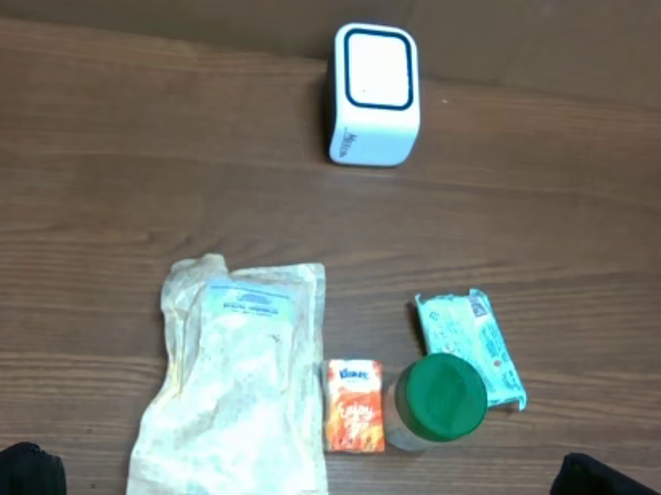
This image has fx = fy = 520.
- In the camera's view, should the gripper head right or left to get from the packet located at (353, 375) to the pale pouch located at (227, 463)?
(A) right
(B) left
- (B) left
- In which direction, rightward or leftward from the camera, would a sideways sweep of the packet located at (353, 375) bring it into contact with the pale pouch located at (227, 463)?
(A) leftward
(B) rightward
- (A) leftward
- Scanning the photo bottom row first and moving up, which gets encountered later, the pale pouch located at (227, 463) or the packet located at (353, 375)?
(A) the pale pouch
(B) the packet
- (B) the packet
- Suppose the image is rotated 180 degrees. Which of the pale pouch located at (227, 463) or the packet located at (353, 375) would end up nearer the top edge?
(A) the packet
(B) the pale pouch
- (B) the pale pouch
